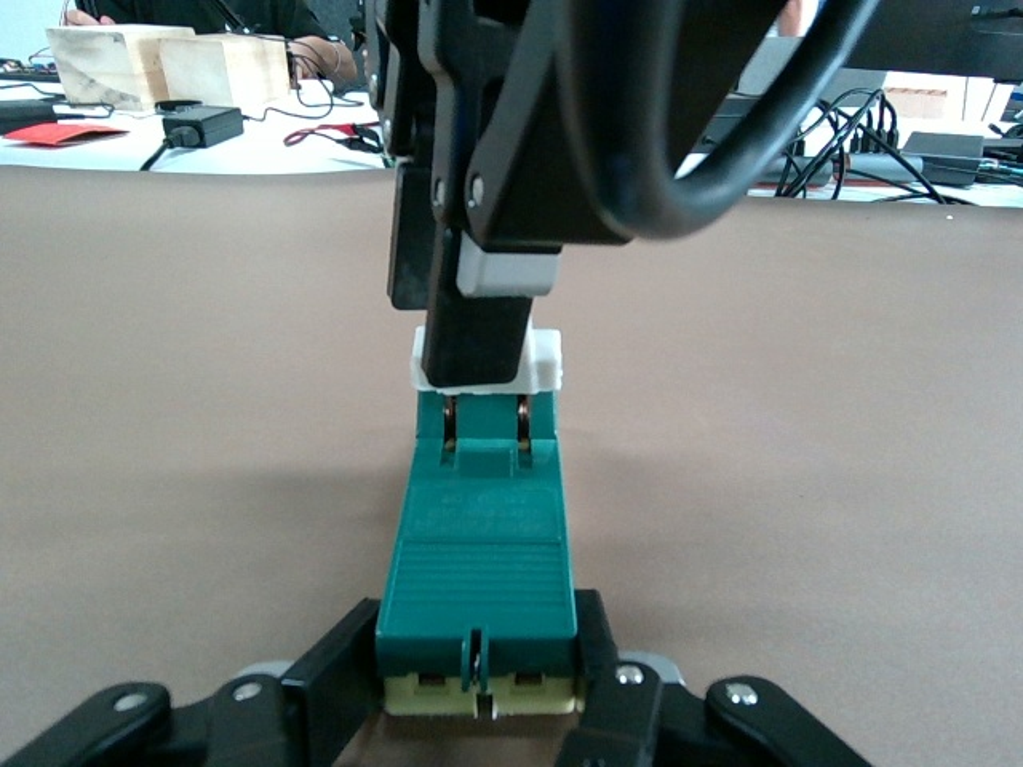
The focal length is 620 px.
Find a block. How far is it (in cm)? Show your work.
Location: (221, 71)
Opposite edges: (165, 71), (288, 71)
Size in pixels = 288 - 165 = 123 px
Real size: about 18.8 cm
Depth = focal length * real size / size in pixels = 620 * 18.8 / 123 = 94.8 cm
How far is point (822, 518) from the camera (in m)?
0.202
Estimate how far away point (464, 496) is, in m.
0.159
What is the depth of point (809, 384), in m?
0.277
